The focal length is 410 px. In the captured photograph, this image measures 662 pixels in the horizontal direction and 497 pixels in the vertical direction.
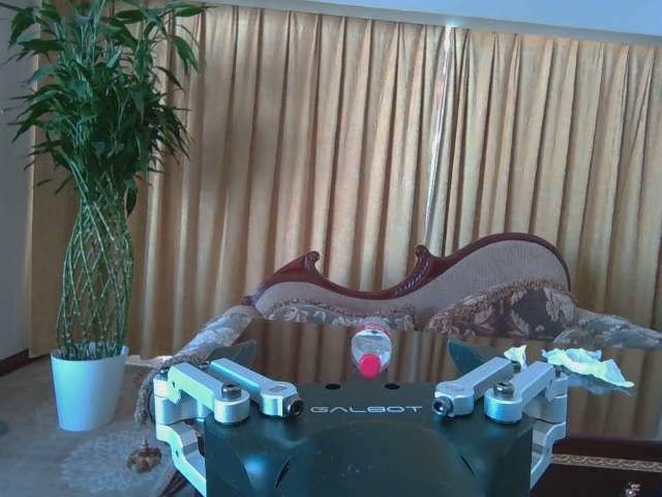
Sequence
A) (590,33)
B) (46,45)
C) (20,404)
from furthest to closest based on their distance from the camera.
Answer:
(590,33), (20,404), (46,45)

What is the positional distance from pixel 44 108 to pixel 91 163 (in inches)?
11.31

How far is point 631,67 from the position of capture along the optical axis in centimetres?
264.2

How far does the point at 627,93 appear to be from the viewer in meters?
2.647

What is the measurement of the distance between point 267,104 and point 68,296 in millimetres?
1565

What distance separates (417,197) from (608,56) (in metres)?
1.556

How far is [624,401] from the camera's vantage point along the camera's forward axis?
2.023 feet

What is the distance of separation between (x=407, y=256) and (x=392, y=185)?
460 millimetres

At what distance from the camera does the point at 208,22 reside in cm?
251.8

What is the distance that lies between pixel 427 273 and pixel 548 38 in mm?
1810

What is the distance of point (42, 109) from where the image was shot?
1.759m

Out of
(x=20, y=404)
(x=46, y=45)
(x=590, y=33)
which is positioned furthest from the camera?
(x=590, y=33)

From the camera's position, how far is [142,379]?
241.2 centimetres

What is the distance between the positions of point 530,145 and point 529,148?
0.021 metres

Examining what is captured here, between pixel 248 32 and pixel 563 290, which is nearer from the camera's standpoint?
pixel 563 290

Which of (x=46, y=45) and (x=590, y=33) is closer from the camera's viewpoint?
(x=46, y=45)

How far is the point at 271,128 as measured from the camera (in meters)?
2.581

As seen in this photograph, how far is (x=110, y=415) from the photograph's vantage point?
77.36 inches

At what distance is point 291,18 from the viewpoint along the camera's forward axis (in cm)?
253.3

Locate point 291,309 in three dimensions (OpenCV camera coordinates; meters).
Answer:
(-0.189, 0.249, 1.841)

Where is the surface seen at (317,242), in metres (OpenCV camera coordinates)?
(-0.104, -0.071, 2.637)

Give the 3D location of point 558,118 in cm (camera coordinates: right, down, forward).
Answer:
(147.0, -88.3, 264.5)

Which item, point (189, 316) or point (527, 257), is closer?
point (527, 257)
